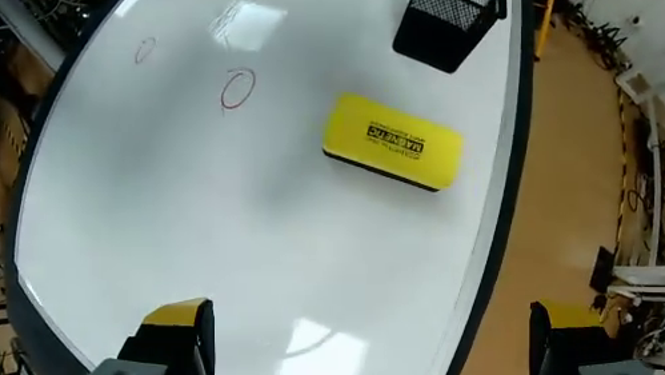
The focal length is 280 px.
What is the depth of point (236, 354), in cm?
18.7
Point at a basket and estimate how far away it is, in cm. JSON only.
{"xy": [459, 0], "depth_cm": 17.6}
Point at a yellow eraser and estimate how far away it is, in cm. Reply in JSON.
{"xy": [372, 136], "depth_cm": 21.5}
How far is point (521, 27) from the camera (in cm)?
31.4
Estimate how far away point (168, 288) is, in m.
0.187
